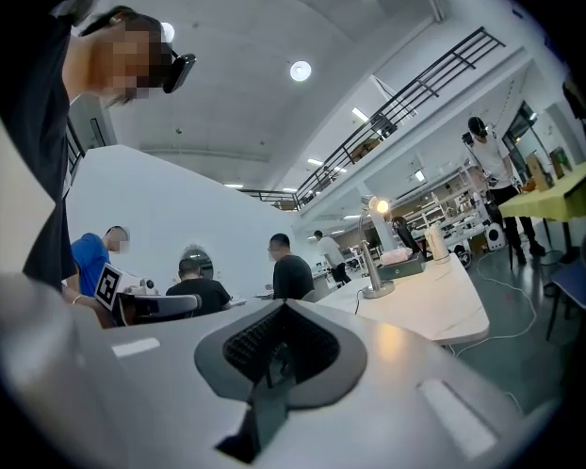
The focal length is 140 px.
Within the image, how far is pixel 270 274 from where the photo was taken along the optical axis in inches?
88.80

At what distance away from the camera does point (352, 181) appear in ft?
10.43

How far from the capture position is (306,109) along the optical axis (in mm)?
3604

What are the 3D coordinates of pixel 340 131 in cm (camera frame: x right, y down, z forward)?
(186.8, -398.7, 463.5)

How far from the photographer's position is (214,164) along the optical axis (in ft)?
16.50

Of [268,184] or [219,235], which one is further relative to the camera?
[268,184]

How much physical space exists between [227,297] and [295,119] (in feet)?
17.54

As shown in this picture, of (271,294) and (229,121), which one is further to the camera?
(229,121)

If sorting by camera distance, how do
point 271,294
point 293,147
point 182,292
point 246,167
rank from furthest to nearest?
1. point 246,167
2. point 293,147
3. point 271,294
4. point 182,292

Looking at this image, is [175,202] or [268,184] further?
[268,184]

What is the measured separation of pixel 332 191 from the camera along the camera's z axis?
3.71 m

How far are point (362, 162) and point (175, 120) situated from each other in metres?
5.50

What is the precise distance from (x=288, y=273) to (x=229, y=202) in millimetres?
1757

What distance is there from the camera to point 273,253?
1.19m

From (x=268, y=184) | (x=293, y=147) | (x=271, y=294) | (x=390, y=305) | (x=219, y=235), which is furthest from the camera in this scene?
(x=268, y=184)

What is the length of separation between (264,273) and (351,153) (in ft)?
11.75

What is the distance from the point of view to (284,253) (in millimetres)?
1177

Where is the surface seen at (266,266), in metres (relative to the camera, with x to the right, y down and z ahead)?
(-0.432, 0.526, 2.247)

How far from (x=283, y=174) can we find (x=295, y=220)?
236.7cm

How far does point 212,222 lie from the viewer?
1923mm

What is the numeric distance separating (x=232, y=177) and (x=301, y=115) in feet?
13.29

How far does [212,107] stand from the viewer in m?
3.00

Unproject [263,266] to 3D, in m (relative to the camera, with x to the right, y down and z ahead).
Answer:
(-0.471, 0.520, 2.215)
